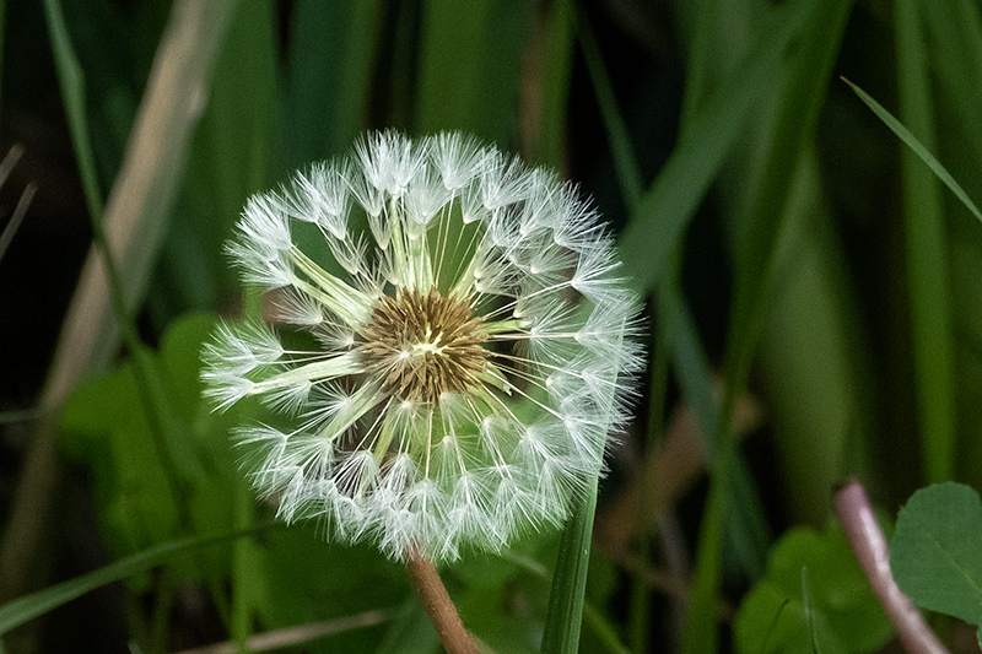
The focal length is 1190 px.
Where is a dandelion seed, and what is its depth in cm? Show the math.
Position in the image: (430, 345)
Edges: (422, 551), (441, 135)
Span in the image = √((441 − 422)² + (551 − 135)²) = 416 px
True span ≈ 4.1 cm
Distance from the camera = focal length × true span ÷ span in the image = 1190 × 4.1 ÷ 416 = 11.7 cm
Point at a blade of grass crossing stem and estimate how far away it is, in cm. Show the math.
Position in the image: (570, 580)
Edges: (556, 653), (592, 484)
Span in the image = √((592 − 556)² + (653 − 484)²) = 173 px
True span ≈ 1.4 cm
Distance from the camera = focal length × true span ÷ span in the image = 1190 × 1.4 ÷ 173 = 9.6 cm
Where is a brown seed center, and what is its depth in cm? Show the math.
Position in the image: (424, 345)
Edges: (365, 338), (486, 351)
Span in the image = √((486 − 365)² + (351 − 338)²) = 122 px
True span ≈ 1.2 cm
Distance from the camera = focal length × true span ÷ span in the image = 1190 × 1.2 ÷ 122 = 11.7 cm
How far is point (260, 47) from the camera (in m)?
0.16
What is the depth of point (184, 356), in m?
0.15
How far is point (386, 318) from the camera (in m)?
0.12
